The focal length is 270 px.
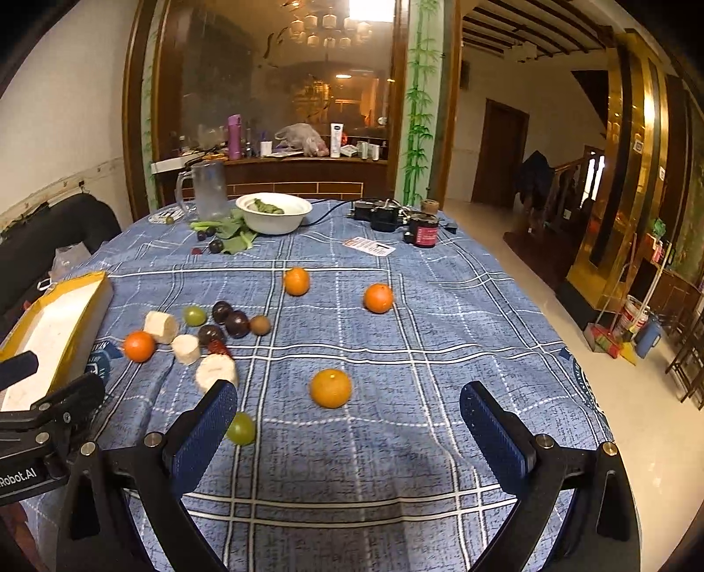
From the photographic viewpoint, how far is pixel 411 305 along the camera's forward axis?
0.341 meters

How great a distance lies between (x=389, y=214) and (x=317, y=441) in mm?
466

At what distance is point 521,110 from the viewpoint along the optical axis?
3.168 metres

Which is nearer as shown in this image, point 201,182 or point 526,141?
point 201,182

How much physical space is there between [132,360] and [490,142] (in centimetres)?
528.6

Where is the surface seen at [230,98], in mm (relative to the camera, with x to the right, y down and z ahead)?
(-613, -1072, 1011)

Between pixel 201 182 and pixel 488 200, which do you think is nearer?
pixel 201 182

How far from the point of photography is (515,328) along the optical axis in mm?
298

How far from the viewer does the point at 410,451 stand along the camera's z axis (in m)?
0.176

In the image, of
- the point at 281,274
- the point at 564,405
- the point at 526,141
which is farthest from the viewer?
the point at 526,141

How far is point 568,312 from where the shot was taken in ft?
5.561

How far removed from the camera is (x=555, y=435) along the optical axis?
16.4 centimetres

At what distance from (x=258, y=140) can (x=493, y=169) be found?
450.3 cm

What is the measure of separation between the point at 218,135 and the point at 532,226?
11.079ft

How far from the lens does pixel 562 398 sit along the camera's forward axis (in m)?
0.190

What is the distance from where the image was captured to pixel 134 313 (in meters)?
0.283

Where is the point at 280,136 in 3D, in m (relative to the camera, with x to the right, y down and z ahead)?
(-0.331, -0.821, 1.116)
